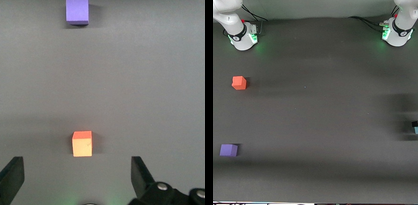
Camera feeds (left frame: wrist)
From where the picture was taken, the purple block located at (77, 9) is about 50.2 cm away.
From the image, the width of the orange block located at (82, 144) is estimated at 6.5 cm.
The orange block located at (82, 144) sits 58.7 cm from the camera.
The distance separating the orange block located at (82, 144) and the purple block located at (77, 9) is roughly 40.1 cm.
